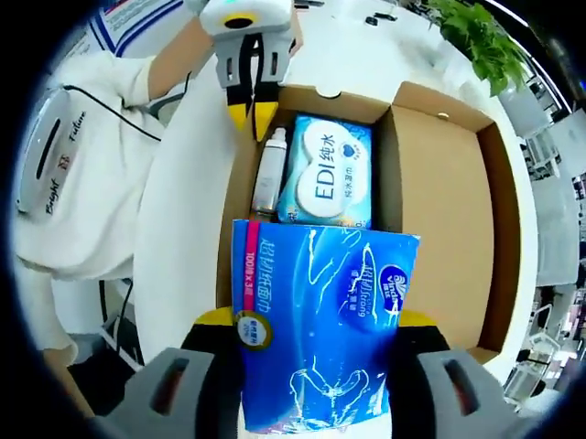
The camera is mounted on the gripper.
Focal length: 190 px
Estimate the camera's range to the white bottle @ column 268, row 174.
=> about 21 centimetres
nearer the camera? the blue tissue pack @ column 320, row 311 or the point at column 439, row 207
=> the blue tissue pack @ column 320, row 311
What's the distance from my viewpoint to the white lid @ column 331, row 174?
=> about 19 centimetres
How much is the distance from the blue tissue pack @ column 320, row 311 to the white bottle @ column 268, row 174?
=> about 17 centimetres
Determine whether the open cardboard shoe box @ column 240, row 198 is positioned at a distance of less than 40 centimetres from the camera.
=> yes
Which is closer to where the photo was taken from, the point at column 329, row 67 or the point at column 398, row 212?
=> the point at column 398, row 212
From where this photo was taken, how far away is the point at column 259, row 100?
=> about 16 centimetres
